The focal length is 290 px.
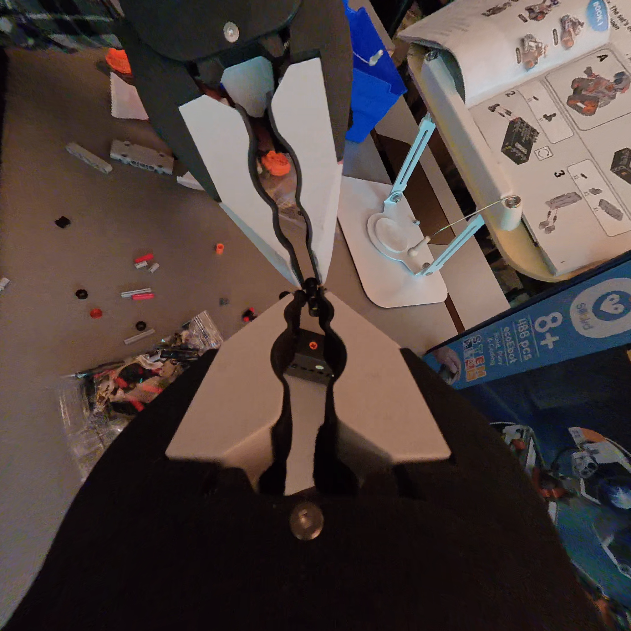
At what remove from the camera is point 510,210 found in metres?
0.250

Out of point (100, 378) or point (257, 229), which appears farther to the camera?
point (100, 378)

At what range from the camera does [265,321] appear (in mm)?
107

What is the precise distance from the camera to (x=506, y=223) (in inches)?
10.27

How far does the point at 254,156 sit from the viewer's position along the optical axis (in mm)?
141

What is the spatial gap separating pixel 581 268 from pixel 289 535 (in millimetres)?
300

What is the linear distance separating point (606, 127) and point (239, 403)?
0.368m

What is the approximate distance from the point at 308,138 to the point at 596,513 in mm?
271

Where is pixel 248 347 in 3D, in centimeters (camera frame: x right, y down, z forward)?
(-2.3, 1.1, 9.4)

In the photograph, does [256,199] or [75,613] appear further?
[256,199]

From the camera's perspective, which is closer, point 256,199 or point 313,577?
point 313,577

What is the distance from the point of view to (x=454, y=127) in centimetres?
29.2

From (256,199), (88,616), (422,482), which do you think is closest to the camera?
(88,616)

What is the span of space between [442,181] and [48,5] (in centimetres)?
62.1

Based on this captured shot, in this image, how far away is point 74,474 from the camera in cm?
18.6

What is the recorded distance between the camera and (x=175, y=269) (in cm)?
27.5

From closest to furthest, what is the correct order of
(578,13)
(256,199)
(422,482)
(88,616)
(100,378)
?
(88,616) → (422,482) → (256,199) → (100,378) → (578,13)

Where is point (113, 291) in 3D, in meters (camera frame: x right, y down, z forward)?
(-0.174, -0.020, 0.242)

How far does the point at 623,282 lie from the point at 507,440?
14.3cm

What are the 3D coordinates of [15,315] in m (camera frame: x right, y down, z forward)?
(-0.221, 0.000, 0.205)

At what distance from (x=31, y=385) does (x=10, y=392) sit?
0.035ft

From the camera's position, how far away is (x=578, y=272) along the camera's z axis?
24.1 centimetres

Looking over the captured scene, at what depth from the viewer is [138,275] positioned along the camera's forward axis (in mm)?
257
